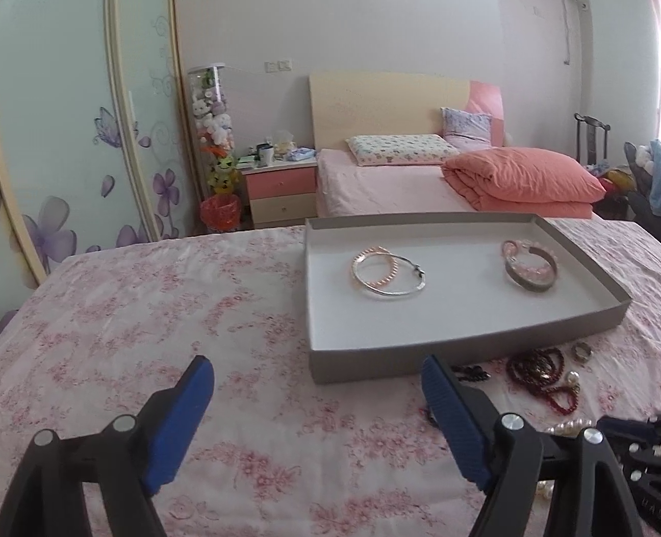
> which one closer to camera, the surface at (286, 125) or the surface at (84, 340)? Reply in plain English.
The surface at (84, 340), by the look of it.
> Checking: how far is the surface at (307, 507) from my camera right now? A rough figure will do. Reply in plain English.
That's 134 mm.
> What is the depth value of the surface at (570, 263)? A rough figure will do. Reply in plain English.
Somewhere near 304 mm.
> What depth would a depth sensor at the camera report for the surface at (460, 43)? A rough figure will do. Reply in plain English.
About 1762 mm.
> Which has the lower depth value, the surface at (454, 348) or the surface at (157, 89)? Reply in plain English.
The surface at (454, 348) sits closer.
